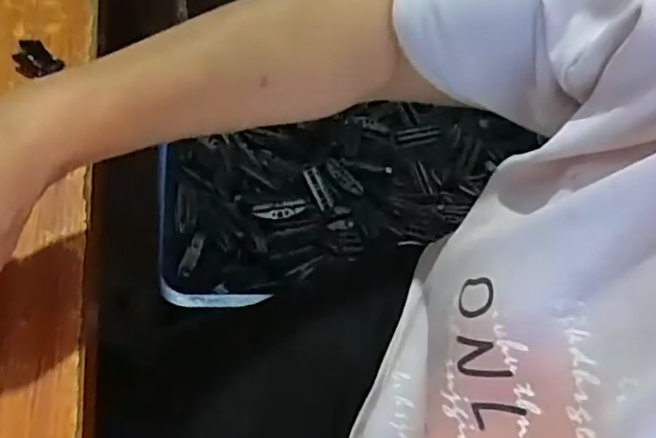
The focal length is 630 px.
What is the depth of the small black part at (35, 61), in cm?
42.9
